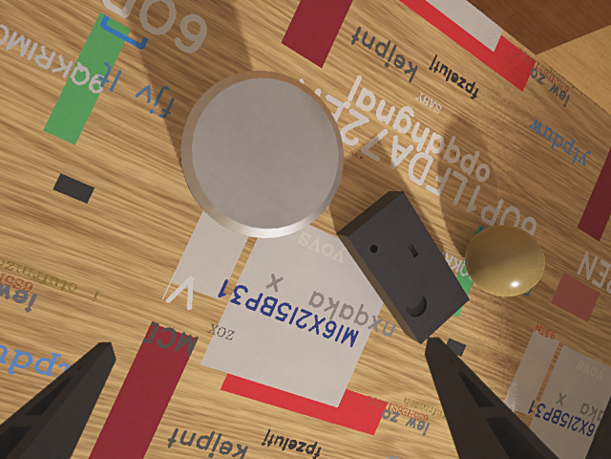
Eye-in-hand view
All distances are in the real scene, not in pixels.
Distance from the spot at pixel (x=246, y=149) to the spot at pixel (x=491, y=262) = 219 mm
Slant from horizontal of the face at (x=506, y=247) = 49°
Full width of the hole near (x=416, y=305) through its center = 18 mm
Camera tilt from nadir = 18°
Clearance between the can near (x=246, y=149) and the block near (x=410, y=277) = 55 mm
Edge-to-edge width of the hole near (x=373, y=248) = 6 mm
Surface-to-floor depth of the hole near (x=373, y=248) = 9 mm
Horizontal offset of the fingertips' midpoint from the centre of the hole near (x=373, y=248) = 102 mm
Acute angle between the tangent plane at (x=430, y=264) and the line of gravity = 90°
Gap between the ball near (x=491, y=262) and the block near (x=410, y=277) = 11 mm
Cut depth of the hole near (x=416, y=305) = 3 mm
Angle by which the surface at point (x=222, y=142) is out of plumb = 90°
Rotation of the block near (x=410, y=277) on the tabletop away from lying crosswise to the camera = 54°
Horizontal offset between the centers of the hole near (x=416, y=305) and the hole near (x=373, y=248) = 58 mm
